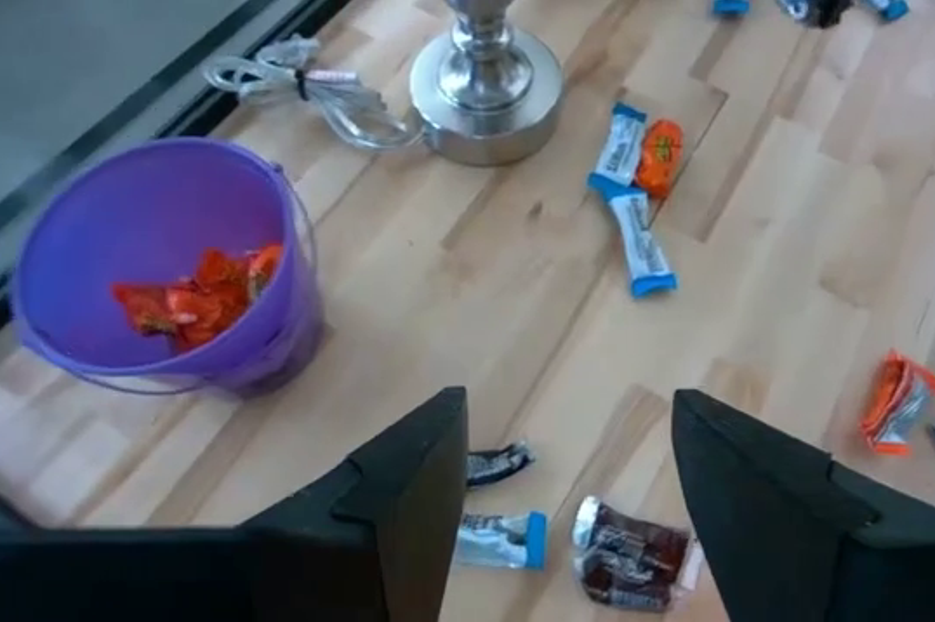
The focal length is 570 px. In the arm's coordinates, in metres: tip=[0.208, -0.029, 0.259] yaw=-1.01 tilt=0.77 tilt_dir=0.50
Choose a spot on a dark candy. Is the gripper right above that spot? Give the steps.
Dark candy: at (636, 555)
Spot straight below the gripper: (515, 515)
Offset right in the image ≈ 0.074 m
Offset up in the image ≈ -0.022 m
Image right, in the arm's axes = (cos(yaw), sin(yaw)) = (cos(-1.01), sin(-1.01)) = (0.532, -0.847)
Image up, in the arm's axes = (-sin(yaw), cos(yaw)) = (0.847, 0.532)
Move = offset right × image right + offset up × image up = 0.074 × (0.532, -0.847) + (-0.022) × (0.847, 0.532) = (0.021, -0.074) m
Goal = tip + move = (0.208, -0.029) + (0.021, -0.074) = (0.229, -0.103) m
Length of the move = √(0.021² + (-0.074)²) = 0.077 m
Lined up (within 0.02 m)? 0.077 ≥ 0.02, so no
